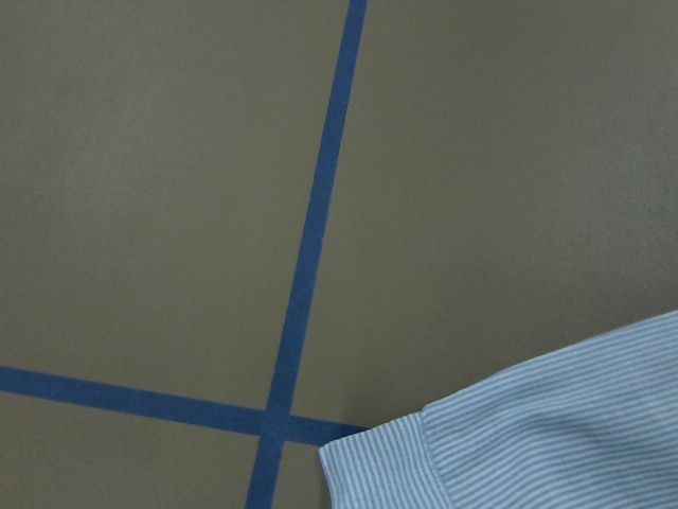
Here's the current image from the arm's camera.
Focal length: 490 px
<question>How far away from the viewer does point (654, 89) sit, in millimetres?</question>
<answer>~261mm</answer>
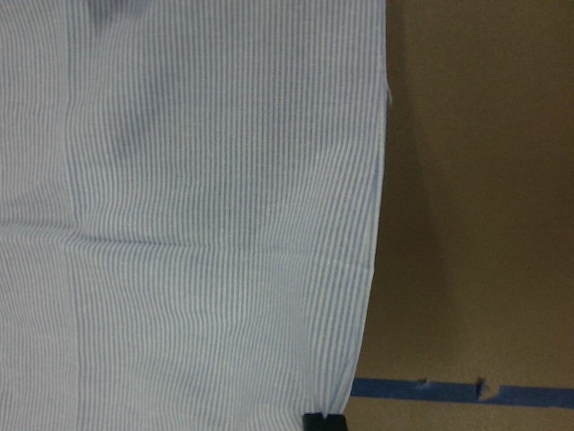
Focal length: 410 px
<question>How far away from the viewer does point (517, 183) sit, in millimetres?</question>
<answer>~185mm</answer>
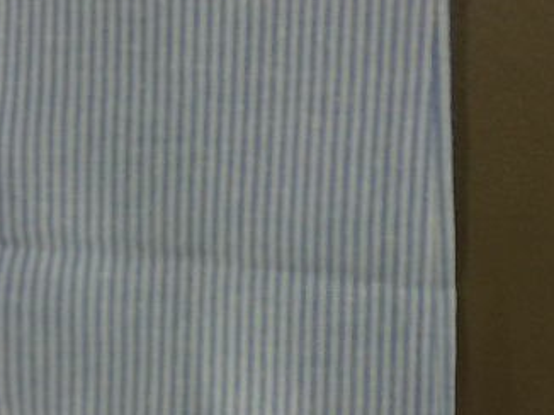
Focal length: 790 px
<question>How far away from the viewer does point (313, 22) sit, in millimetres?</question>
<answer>~147mm</answer>
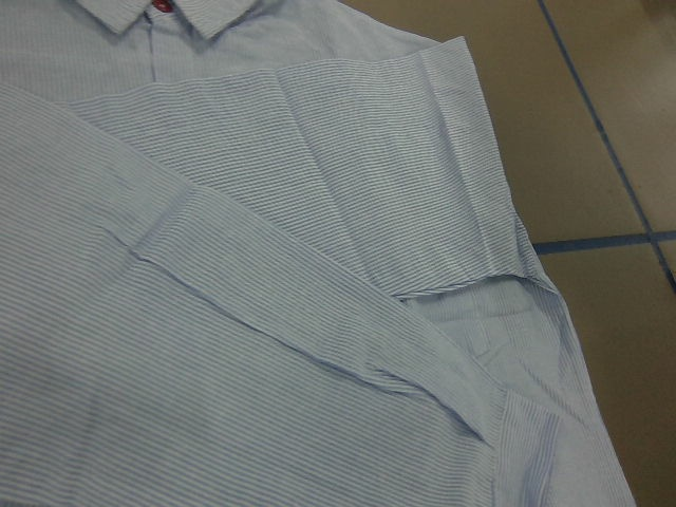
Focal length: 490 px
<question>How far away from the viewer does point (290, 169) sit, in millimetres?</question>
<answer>~326mm</answer>
